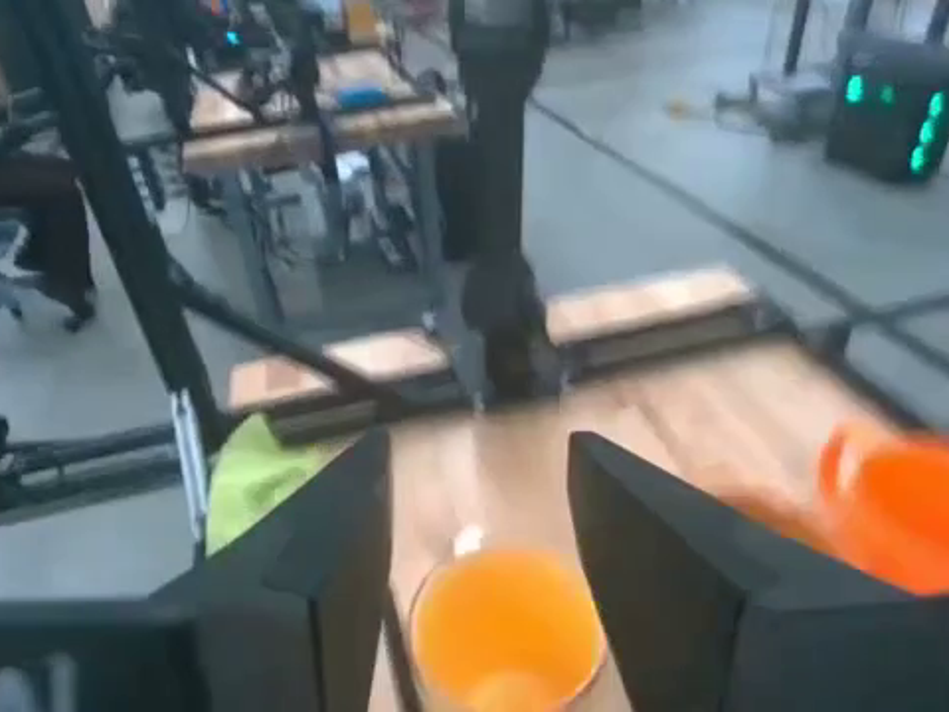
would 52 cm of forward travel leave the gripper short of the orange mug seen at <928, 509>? No
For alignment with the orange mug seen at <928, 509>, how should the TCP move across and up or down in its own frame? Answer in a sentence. It's 27.0 cm to the right and 15.2 cm down in the gripper's frame.
